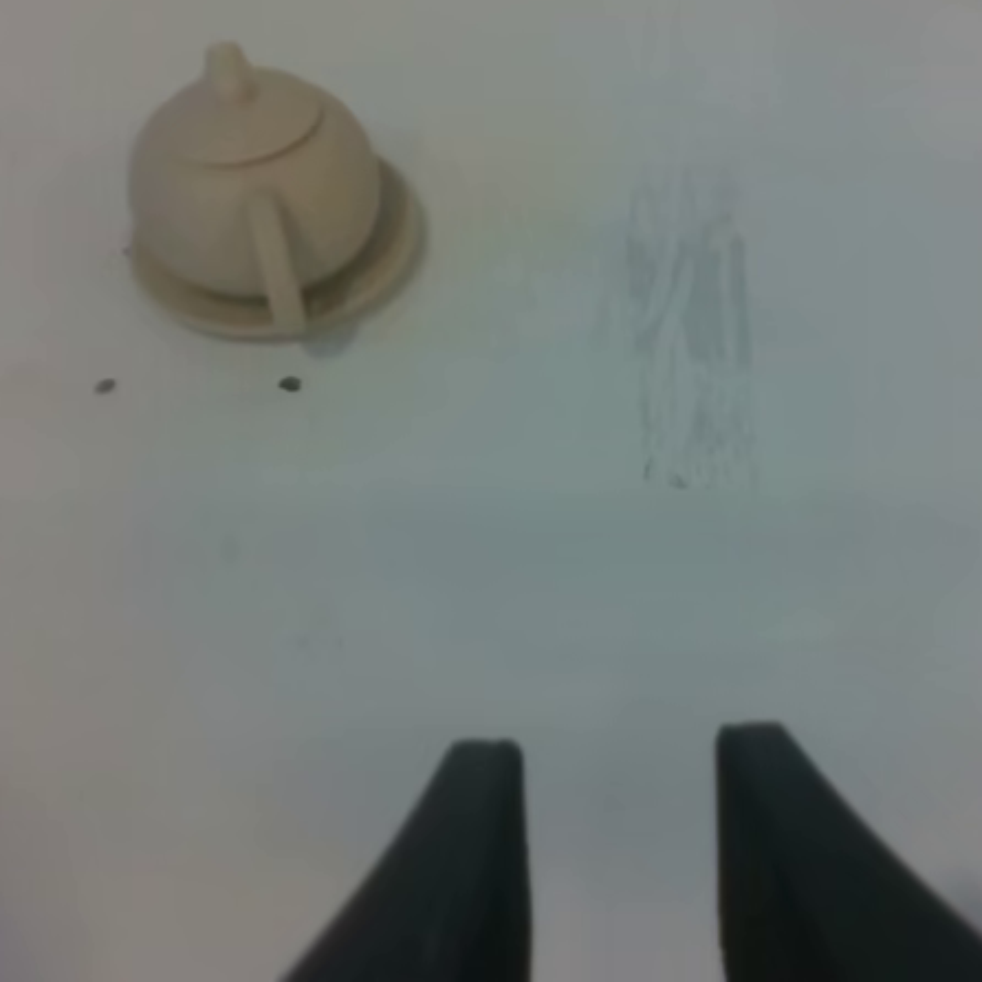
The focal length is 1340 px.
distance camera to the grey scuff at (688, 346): 482 mm
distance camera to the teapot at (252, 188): 446 mm
